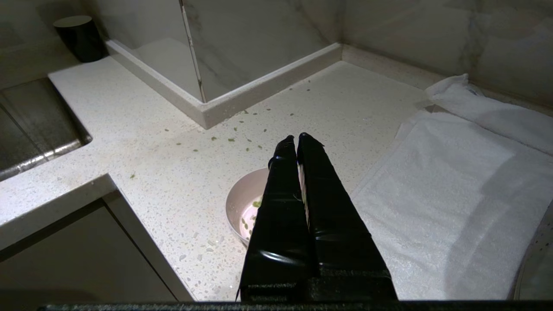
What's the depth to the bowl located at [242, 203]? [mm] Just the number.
372
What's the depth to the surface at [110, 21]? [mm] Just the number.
673
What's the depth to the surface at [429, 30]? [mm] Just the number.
553
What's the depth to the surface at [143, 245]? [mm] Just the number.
592
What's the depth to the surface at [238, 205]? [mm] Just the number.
368
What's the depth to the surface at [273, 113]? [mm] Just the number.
550
